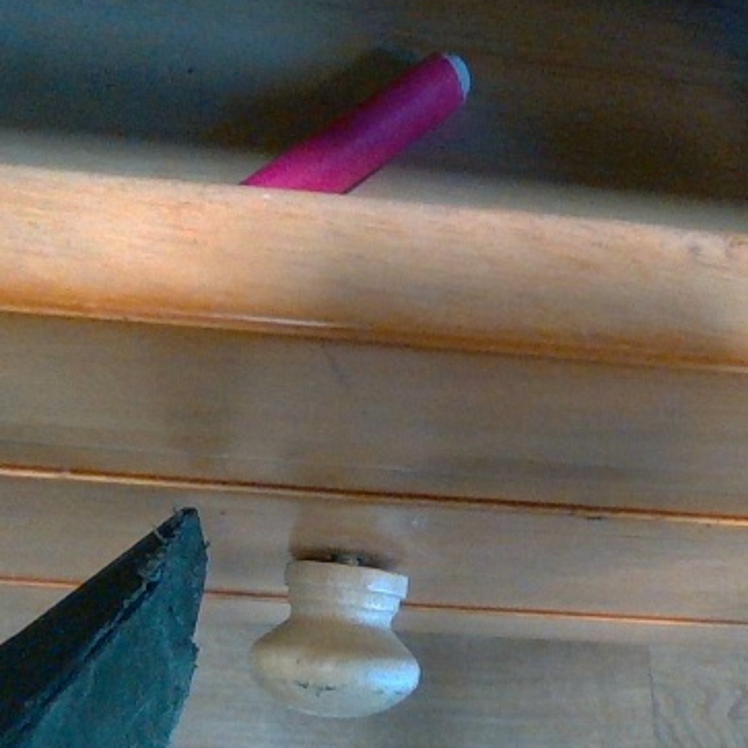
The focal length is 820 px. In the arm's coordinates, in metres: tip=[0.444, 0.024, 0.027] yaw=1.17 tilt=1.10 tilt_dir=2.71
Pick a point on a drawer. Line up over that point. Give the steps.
Drawer: pixel (462, 283)
Going straight down, the gripper lands at: (527, 529)
Error right in the picture ≈ -0.011 m
Error up in the picture ≈ 0.004 m
Picture right, in the arm's axes = (cos(yaw), sin(yaw)) = (cos(1.17), sin(1.17)) = (0.390, 0.921)
Picture up, in the arm's axes = (-sin(yaw), cos(yaw)) = (-0.921, 0.390)
Move = error right × picture right + error up × picture up = -0.011 × (0.390, 0.921) + 0.004 × (-0.921, 0.390) = (-0.008, -0.009) m
Target = tip + move = (0.444, 0.024) + (-0.008, -0.009) = (0.436, 0.015) m
Length of the move = √((-0.008)² + (-0.009)²) = 0.012 m
Lined up before the move (within 0.02 m)? 0.012 < 0.02, so yes
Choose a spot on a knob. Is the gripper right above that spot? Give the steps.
Knob: pixel (336, 637)
Going straight down, the gripper lands at: (527, 529)
Error right in the picture ≈ -0.023 m
Error up in the picture ≈ -0.010 m
Picture right, in the arm's axes = (cos(yaw), sin(yaw)) = (cos(1.17), sin(1.17)) = (0.390, 0.921)
Picture up, in the arm's axes = (-sin(yaw), cos(yaw)) = (-0.921, 0.390)
Move = error right × picture right + error up × picture up = -0.023 × (0.390, 0.921) + (-0.010) × (-0.921, 0.390) = (0.000, -0.025) m
Target = tip + move = (0.444, 0.024) + (0.000, -0.025) = (0.444, -0.001) m
Length of the move = √(0.000² + (-0.025)²) = 0.025 m
Lined up (within 0.02 m)? 0.025 ≥ 0.02, so no
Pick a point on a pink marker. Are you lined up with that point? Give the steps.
Pink marker: pixel (363, 128)
Going straight down, the gripper lands at: (527, 529)
Error right in the picture ≈ -0.029 m
Error up in the picture ≈ 0.108 m
Picture right, in the arm's axes = (cos(yaw), sin(yaw)) = (cos(1.17), sin(1.17)) = (0.390, 0.921)
Picture up, in the arm's axes = (-sin(yaw), cos(yaw)) = (-0.921, 0.390)
Move = error right × picture right + error up × picture up = -0.029 × (0.390, 0.921) + 0.108 × (-0.921, 0.390) = (-0.111, 0.015) m
Target = tip + move = (0.444, 0.024) + (-0.111, 0.015) = (0.333, 0.039) m
Length of the move = √((-0.111)² + 0.015²) = 0.112 m
Lined up (within 0.02 m)? 0.112 ≥ 0.02, so no
